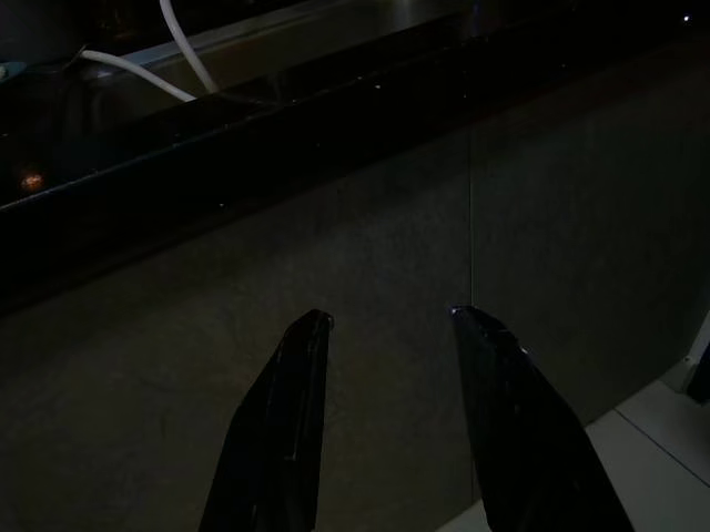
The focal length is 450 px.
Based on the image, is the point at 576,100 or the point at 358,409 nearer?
the point at 576,100

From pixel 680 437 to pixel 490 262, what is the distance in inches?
27.62

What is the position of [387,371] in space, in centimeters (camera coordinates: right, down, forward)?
(2.8, 10.4, 43.4)

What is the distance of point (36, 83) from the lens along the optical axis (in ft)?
1.485

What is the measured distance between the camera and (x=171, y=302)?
28.4cm

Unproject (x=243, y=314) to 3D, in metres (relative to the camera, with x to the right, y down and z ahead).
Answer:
(-0.081, 0.035, 0.316)

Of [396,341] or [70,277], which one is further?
[396,341]

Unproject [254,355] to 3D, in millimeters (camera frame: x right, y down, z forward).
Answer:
(-79, 69, 340)

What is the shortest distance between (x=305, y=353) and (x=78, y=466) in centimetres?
32.5

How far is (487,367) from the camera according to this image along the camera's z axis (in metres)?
0.085

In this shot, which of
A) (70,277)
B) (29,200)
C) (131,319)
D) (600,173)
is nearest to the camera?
(29,200)

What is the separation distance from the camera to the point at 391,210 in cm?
33.2

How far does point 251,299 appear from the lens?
313mm

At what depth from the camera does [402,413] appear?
0.485 metres

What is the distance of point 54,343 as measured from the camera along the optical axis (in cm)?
26.2

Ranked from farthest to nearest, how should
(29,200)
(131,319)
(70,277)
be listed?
(131,319), (70,277), (29,200)

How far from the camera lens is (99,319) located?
10.53 inches

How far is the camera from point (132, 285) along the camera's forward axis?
0.266m

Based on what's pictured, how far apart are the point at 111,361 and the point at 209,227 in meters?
0.111

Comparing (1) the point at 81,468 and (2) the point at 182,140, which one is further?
(1) the point at 81,468

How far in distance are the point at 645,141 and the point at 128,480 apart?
557mm

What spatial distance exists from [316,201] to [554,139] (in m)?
0.221

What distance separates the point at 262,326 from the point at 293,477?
26.9cm
